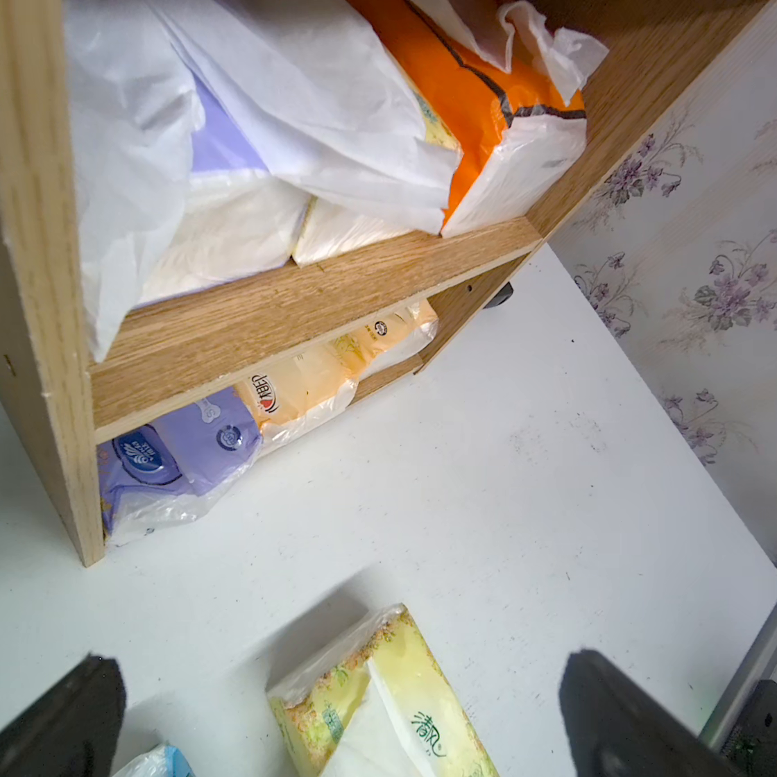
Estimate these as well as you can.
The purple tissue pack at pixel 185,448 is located 194 mm from the end effector's fingertips.
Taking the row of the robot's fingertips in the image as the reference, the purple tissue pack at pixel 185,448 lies above it.
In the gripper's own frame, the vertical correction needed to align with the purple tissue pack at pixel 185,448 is 49 mm down.
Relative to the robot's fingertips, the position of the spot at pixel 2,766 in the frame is lower.
